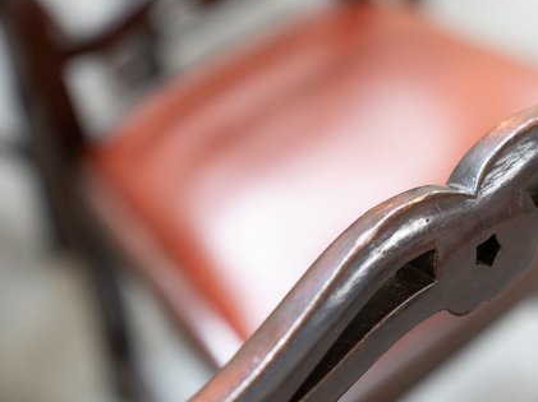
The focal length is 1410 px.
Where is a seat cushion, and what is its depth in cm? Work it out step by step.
Location: (304, 142)
Endpoints: (136, 218), (534, 65)
Size in pixels = sqrt((534 - 136)^2 + (218 - 65)^2) = 426 px
Real size: about 41.5 cm
Distance = focal length * real size / size in pixels = 1410 * 41.5 / 426 = 137.4 cm
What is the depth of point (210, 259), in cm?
127.6
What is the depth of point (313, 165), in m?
1.33
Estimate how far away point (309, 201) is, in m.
1.30
